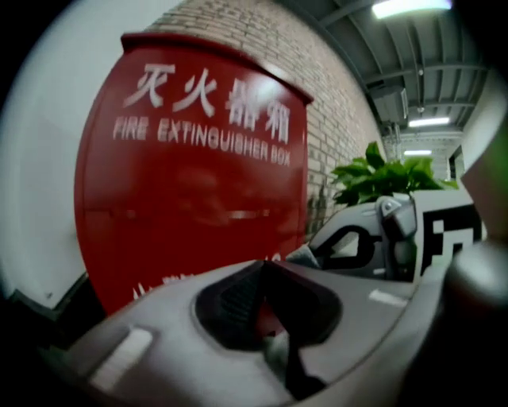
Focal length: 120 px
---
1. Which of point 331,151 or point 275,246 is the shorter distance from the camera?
point 275,246
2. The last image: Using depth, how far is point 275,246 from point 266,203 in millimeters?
about 73 mm
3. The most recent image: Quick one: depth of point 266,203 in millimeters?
about 173 mm
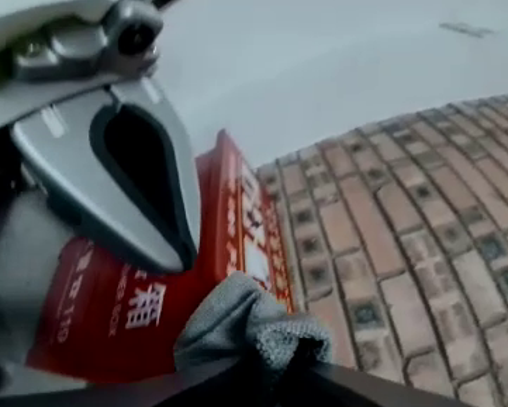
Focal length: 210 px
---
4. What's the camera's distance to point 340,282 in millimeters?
about 312 mm
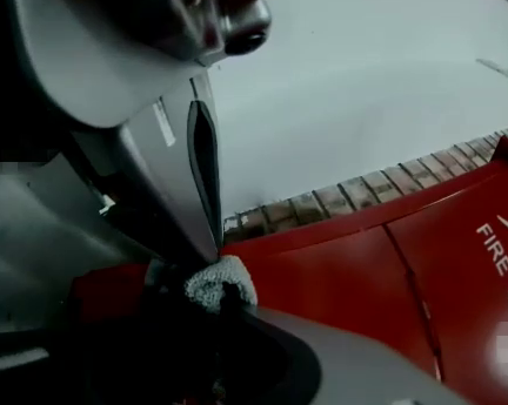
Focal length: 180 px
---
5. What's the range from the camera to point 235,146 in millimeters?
about 322 mm
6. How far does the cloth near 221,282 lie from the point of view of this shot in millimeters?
about 79 mm
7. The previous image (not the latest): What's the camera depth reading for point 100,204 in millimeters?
about 81 mm
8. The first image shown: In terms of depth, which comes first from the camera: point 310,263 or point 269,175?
point 310,263
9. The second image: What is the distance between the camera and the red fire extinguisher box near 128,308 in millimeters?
about 210 mm
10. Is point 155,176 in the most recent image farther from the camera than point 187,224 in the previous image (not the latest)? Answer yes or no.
no
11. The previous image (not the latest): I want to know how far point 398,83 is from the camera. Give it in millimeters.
about 489 mm
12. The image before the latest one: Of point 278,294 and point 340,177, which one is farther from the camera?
point 340,177
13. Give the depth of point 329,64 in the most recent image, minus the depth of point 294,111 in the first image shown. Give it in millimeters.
86 mm
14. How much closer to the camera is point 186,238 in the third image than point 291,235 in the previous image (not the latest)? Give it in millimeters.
344 mm
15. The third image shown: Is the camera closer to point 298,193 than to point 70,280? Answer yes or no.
no
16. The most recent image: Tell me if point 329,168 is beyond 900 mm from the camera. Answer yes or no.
no
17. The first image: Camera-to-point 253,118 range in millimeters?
about 146 mm
